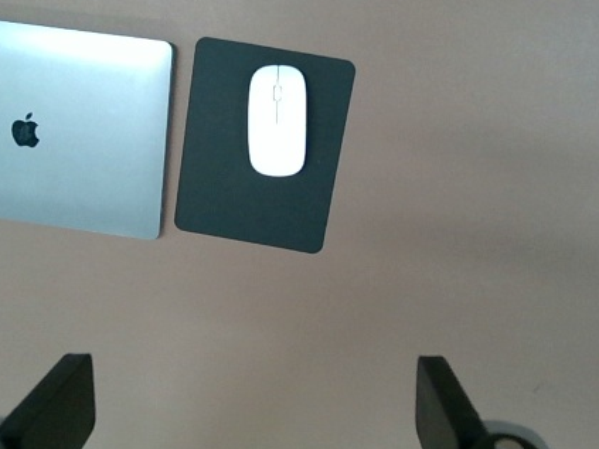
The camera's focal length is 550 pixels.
[INFO] distance the laptop located at (21, 122) to the mouse located at (276, 108): 10.7 inches.
[INFO] length of the mouse: 4.4 inches.
[INFO] the mouse - width: 2.3 inches.
[INFO] depth to the mouse: 21.5 inches.
[INFO] depth to the laptop: 22.6 inches.
